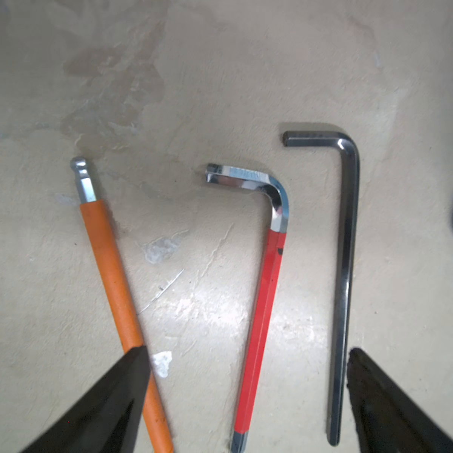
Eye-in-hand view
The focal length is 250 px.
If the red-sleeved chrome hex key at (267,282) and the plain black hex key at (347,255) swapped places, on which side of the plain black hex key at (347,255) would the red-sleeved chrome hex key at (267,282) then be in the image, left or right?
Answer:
right
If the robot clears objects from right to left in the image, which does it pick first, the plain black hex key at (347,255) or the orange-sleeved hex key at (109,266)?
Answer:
the plain black hex key
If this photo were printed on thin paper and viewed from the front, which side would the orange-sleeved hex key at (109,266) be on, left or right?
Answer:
left
